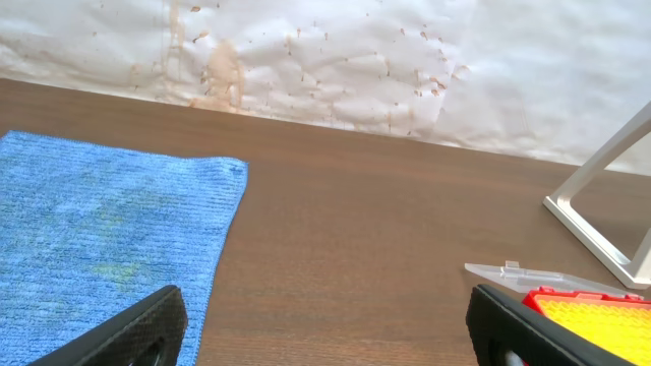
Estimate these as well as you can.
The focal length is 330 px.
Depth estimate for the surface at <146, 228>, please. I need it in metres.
approx. 0.321m

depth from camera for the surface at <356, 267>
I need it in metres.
approx. 0.332m

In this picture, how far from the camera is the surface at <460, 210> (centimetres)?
approx. 45.5cm

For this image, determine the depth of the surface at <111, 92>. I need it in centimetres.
approx. 56.5cm

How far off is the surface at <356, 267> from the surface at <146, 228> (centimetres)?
approx. 21.0cm

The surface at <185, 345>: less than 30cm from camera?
yes

